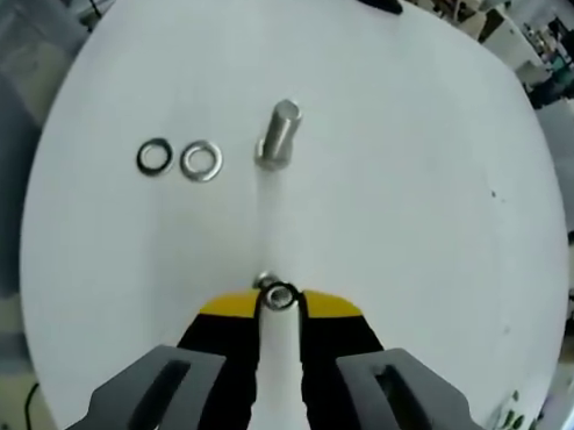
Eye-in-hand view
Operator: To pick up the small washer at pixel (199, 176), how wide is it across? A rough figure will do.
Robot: 0.04 metres
